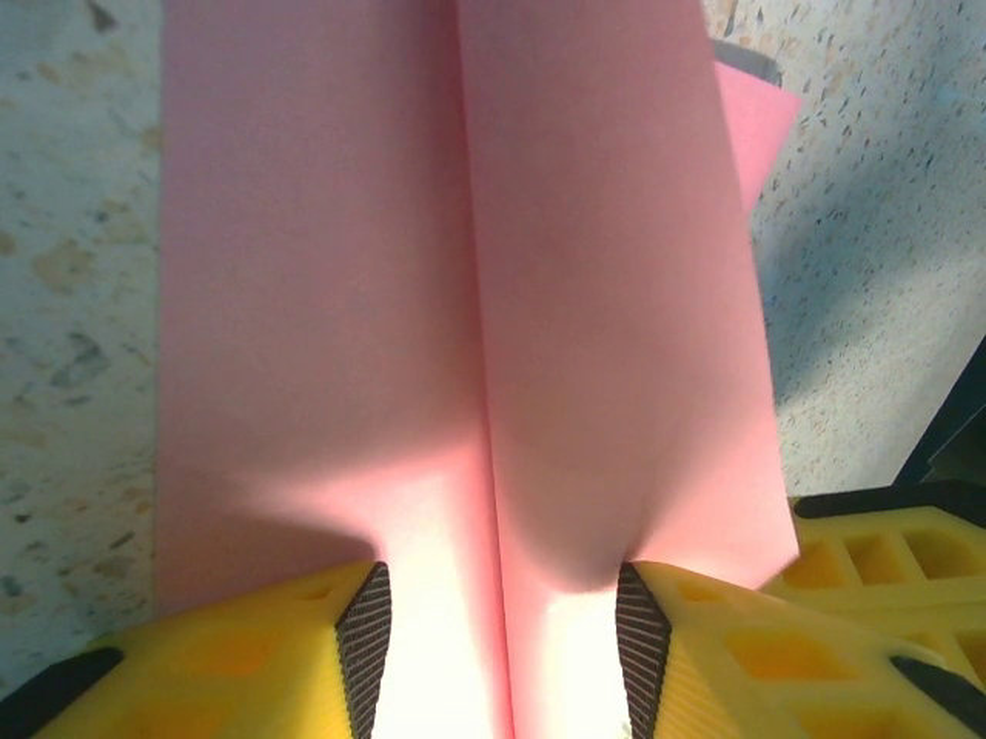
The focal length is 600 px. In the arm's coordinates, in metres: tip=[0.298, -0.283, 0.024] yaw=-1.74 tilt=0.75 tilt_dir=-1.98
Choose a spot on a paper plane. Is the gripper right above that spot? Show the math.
Paper plane: pixel (464, 308)
Going straight down, the gripper lands at: (454, 542)
Gap right in the picture ≈ 0.006 m
Gap up in the picture ≈ 0.043 m
Picture right, in the arm's axes = (cos(yaw), sin(yaw)) = (cos(-1.74), sin(-1.74)) = (-0.168, -0.986)
Picture up, in the arm's axes = (-sin(yaw), cos(yaw)) = (0.986, -0.168)
Move = gap right × picture right + gap up × picture up = 0.006 × (-0.168, -0.986) + 0.043 × (0.986, -0.168) = (0.041, -0.013) m
Goal = tip + move = (0.298, -0.283) + (0.041, -0.013) = (0.339, -0.296) m
Distance to move = √(0.041² + (-0.013)²) = 0.043 m
Lined up (within 0.02 m)? 0.043 ≥ 0.02, so no
